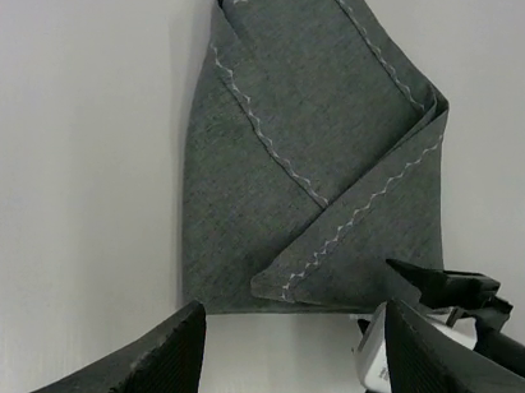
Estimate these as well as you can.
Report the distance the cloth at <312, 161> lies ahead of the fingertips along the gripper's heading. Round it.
9 inches
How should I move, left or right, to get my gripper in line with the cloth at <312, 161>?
right
